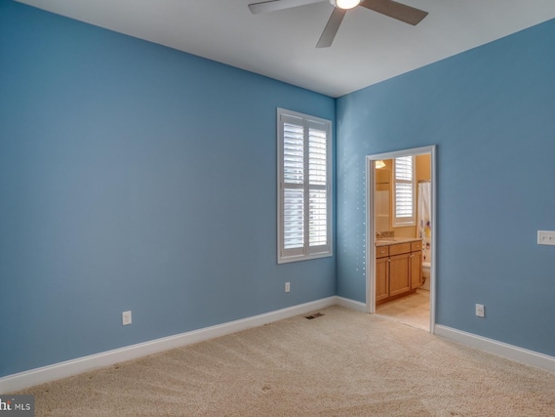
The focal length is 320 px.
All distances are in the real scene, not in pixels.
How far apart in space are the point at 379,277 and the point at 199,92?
3.43 metres

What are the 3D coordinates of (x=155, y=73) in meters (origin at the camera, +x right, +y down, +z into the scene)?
(-1.20, -1.33, 3.12)

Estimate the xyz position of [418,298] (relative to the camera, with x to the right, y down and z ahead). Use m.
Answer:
(2.24, 1.42, 4.99)

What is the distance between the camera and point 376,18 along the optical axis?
271 centimetres

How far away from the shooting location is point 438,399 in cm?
235

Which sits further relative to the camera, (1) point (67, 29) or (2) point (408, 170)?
(2) point (408, 170)

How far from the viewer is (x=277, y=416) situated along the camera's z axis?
217cm

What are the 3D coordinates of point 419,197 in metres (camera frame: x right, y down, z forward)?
(2.67, -0.20, 5.90)

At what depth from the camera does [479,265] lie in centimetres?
323

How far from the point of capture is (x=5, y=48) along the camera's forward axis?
2.45 meters

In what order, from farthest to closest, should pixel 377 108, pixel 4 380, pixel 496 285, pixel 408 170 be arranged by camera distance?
pixel 408 170 → pixel 377 108 → pixel 496 285 → pixel 4 380

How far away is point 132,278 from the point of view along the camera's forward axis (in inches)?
118

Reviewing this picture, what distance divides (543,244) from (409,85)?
2212 millimetres

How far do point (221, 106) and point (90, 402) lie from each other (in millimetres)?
2952

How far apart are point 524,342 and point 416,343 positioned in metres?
0.94

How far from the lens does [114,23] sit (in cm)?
279

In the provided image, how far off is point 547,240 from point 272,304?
114 inches

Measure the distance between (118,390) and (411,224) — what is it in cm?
511

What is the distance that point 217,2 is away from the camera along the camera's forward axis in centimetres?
249

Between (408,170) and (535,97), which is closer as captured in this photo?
(535,97)

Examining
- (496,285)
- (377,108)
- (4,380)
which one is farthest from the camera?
(377,108)

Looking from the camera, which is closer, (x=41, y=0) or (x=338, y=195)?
(x=41, y=0)

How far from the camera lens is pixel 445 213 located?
138 inches
